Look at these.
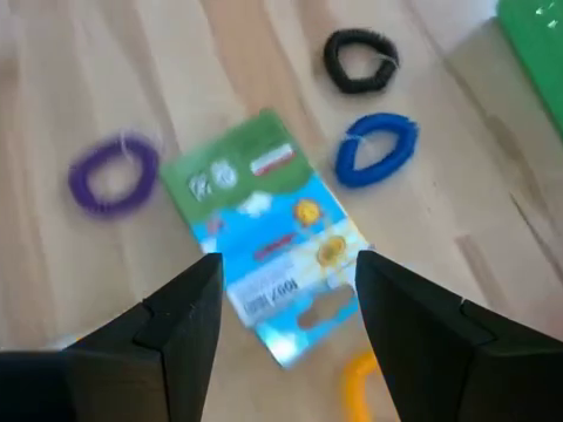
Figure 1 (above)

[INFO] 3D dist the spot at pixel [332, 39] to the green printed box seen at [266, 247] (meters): 0.155
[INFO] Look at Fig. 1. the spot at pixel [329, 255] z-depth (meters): 0.187
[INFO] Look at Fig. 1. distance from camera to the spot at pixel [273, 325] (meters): 0.172
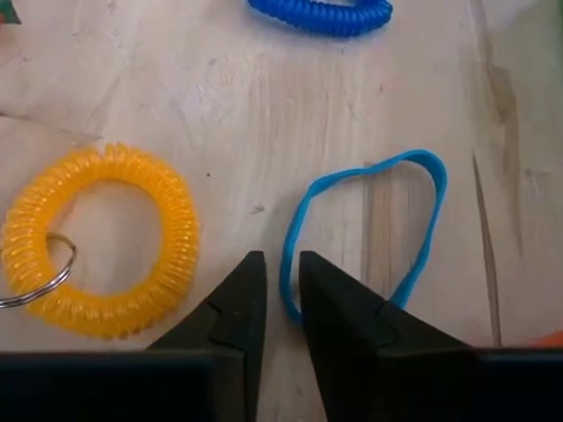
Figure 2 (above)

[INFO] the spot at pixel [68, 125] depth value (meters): 0.114
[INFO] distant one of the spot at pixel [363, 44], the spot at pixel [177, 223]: spot at pixel [363, 44]
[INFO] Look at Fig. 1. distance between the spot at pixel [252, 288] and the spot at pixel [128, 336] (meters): 0.122
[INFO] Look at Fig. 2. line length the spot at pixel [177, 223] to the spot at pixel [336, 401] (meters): 0.059
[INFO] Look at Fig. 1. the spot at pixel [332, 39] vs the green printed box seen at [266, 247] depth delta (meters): 0.069
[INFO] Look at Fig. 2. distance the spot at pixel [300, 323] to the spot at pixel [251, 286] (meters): 0.032
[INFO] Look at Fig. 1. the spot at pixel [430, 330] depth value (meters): 0.071
